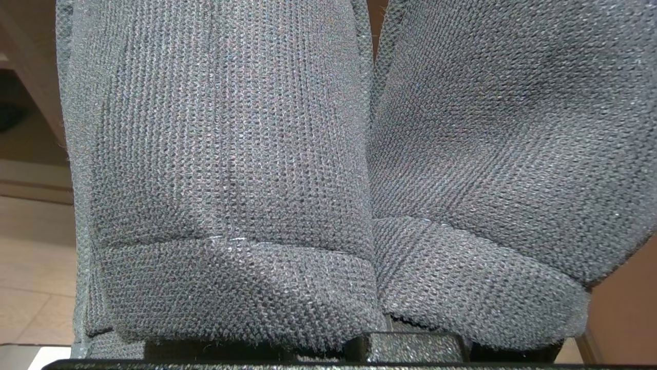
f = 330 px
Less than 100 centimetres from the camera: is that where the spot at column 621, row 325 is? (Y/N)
Y.
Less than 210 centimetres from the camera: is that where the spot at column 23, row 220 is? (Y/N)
Y.
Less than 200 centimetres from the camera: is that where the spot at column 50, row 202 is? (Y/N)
Y.
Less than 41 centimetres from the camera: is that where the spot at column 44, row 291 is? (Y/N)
N.
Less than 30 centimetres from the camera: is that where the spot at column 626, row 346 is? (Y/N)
N.
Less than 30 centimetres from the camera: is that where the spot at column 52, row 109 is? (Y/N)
N.
